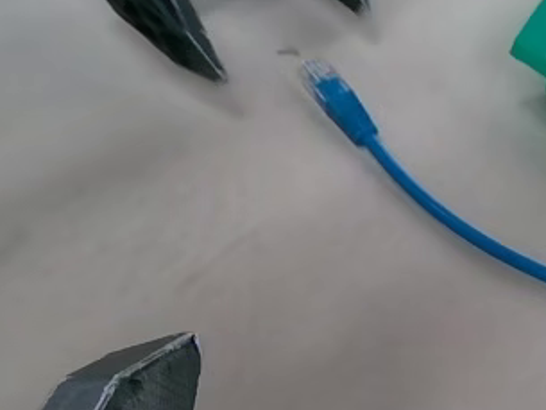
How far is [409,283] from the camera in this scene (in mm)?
215

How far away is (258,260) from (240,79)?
0.084 metres

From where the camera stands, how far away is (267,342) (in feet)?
0.653

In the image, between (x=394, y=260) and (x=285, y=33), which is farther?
(x=285, y=33)

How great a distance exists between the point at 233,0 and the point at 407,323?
16.4 cm

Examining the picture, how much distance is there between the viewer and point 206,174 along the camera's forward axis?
0.791 ft

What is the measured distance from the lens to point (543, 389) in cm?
19.1

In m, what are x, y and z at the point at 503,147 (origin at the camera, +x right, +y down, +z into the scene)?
(0.087, -0.022, 0.259)

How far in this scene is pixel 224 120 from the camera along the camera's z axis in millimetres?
258

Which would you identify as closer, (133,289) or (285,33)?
(133,289)

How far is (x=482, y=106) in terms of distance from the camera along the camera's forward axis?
0.899 feet

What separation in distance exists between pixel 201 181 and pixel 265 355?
0.068m

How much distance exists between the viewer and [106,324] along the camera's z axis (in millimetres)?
201

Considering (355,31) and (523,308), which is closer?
(523,308)

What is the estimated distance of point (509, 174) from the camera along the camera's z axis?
0.250 m

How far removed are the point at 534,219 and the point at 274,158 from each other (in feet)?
0.303

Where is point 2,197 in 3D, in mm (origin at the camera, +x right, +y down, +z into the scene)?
(-81, -2, 228)

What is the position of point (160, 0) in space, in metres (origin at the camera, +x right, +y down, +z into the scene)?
(-0.038, -0.070, 0.260)

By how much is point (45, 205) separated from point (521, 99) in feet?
0.595

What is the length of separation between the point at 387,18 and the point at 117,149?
132 mm

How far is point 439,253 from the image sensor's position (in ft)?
0.735
